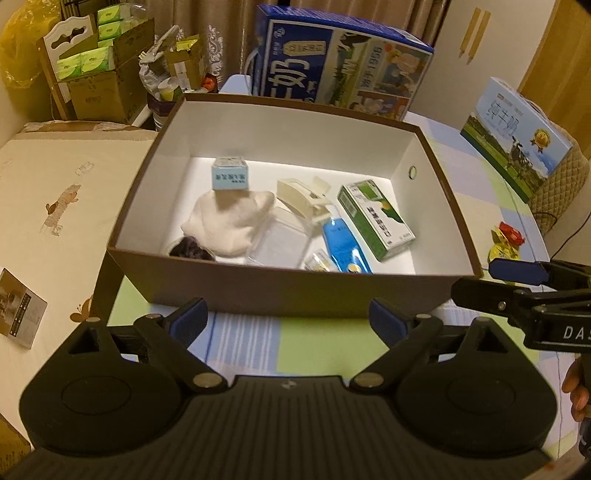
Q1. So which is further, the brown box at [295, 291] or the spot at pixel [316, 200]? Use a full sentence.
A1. Measured from the camera, the farther of the brown box at [295, 291] and the spot at pixel [316, 200] is the spot at pixel [316, 200].

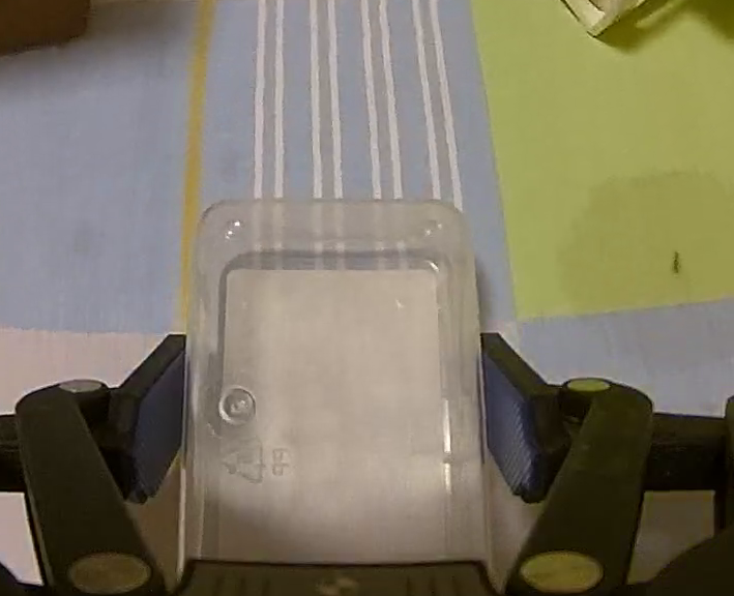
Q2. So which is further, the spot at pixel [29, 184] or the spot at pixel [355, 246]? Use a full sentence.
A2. Measured from the camera, the farther of the spot at pixel [29, 184] and the spot at pixel [355, 246] is the spot at pixel [29, 184].

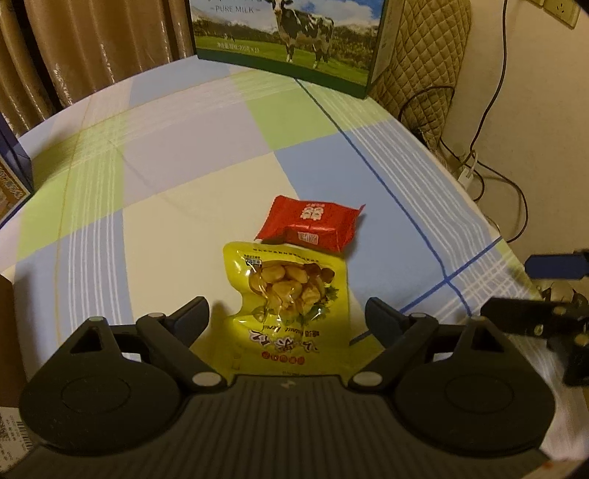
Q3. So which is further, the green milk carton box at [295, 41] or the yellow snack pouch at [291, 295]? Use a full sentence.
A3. Measured from the camera, the farther of the green milk carton box at [295, 41] and the yellow snack pouch at [291, 295] is the green milk carton box.

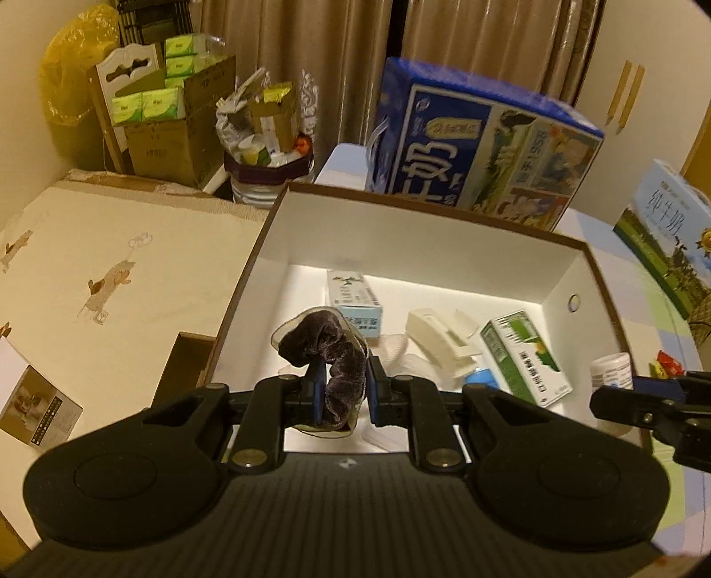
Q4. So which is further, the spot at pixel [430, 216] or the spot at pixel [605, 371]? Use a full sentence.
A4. Measured from the camera, the farther of the spot at pixel [430, 216] and the spot at pixel [605, 371] is the spot at pixel [430, 216].

